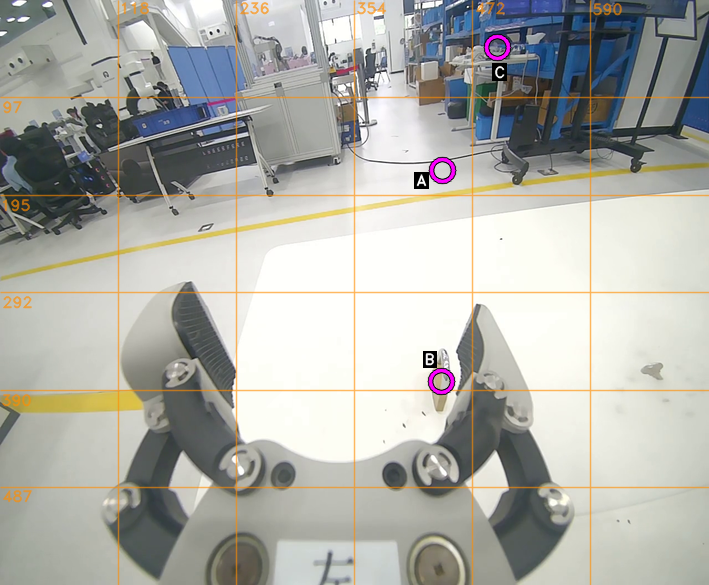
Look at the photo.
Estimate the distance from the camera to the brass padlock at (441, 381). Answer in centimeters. Approximately 25 centimeters.
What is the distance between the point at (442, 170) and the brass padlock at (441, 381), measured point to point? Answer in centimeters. Approximately 249 centimeters.
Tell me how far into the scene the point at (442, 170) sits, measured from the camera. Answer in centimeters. Approximately 231 centimeters.
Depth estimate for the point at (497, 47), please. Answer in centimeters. Approximately 247 centimeters.
